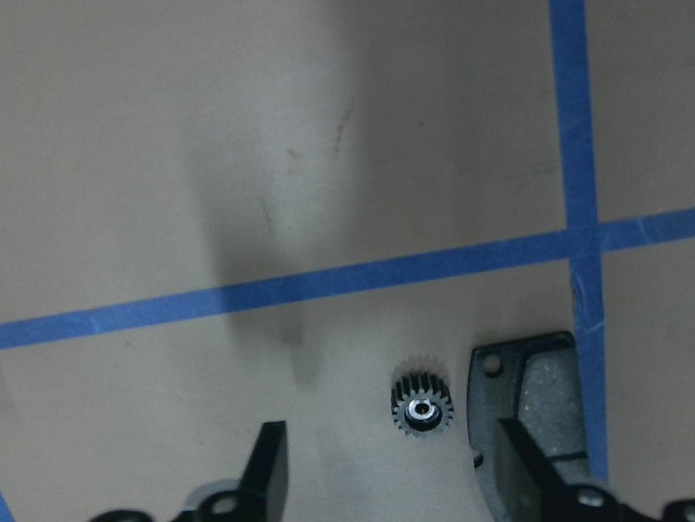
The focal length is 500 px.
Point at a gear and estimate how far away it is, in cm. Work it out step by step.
Pixel: (420, 399)
Endpoints: (414, 372), (427, 434)
Size in the image = √((427 − 414)² + (434 − 372)²) = 63 px
True size ≈ 2.2 cm
Depth = focal length × true size ÷ size in the image = 500 × 2.2 ÷ 63 = 17.5 cm
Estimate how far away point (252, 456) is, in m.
0.132
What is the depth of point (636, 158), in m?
0.156
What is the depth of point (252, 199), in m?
0.164
